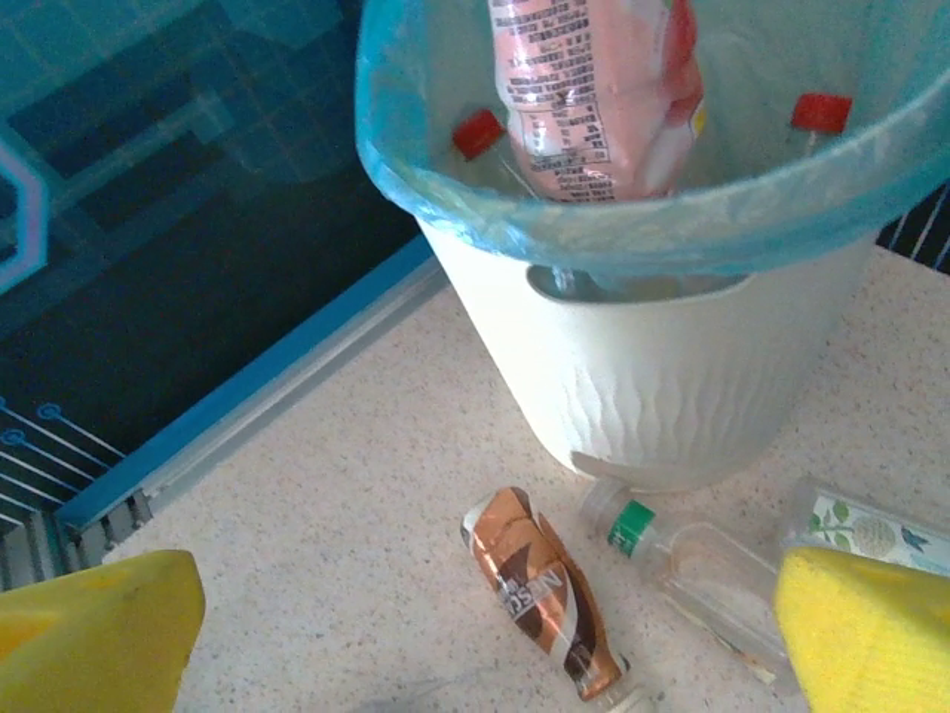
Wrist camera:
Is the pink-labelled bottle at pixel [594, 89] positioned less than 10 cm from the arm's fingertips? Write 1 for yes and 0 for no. 0
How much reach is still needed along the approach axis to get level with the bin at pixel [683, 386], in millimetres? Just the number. 190
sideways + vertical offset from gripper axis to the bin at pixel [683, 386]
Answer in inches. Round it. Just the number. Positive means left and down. -4, 3
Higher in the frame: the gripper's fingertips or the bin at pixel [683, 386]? the bin at pixel [683, 386]
